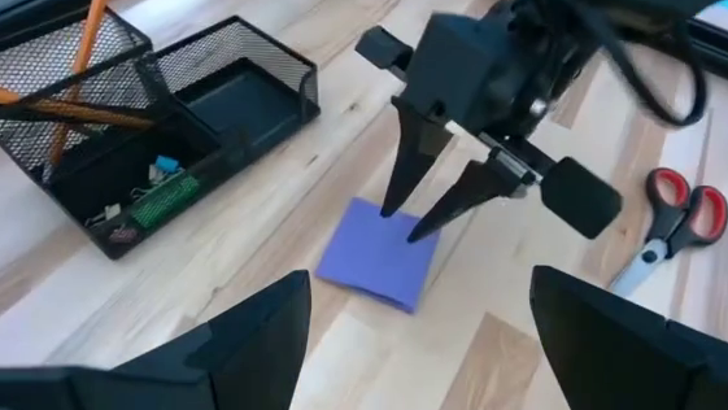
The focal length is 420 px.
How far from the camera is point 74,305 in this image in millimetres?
279

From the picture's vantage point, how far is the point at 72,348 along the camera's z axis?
26.4cm

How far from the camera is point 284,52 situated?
36.7 cm

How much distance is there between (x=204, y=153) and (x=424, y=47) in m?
0.22

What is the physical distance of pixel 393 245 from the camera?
31.7cm

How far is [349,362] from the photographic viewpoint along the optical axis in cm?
27.2

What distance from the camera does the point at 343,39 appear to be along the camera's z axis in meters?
0.47

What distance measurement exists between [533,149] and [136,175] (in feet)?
0.95

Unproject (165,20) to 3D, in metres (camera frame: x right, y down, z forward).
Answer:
(-0.207, -0.193, 0.453)

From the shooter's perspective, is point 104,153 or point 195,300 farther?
point 104,153

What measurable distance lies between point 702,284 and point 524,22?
10.95 inches

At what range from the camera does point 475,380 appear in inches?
10.69

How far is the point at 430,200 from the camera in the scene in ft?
1.15

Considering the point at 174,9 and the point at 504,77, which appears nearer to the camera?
the point at 504,77

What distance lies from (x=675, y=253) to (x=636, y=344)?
1.150 ft

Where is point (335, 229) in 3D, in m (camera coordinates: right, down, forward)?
(-0.022, 0.019, 0.328)

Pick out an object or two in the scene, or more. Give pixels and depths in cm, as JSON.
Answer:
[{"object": "purple notepad", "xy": [383, 252], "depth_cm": 31.4}, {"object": "black organizer", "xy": [235, 74], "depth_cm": 41.1}]
